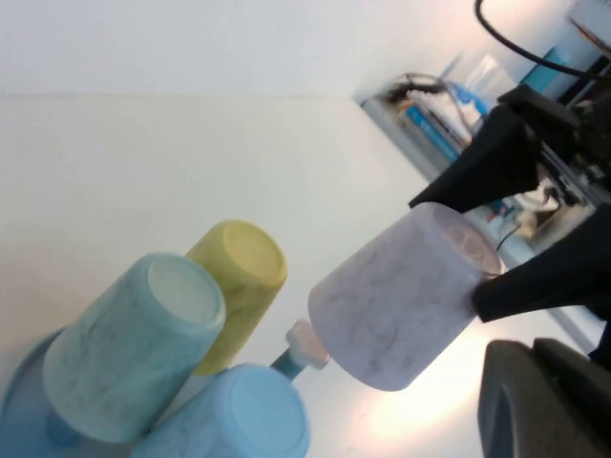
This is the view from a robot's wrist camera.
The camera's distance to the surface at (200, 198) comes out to 64 centimeters.
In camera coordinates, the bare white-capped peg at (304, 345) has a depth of 33 centimeters.
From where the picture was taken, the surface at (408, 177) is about 105 centimeters away.
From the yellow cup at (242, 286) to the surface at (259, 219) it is 34 centimeters.
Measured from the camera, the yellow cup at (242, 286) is 35 centimeters away.
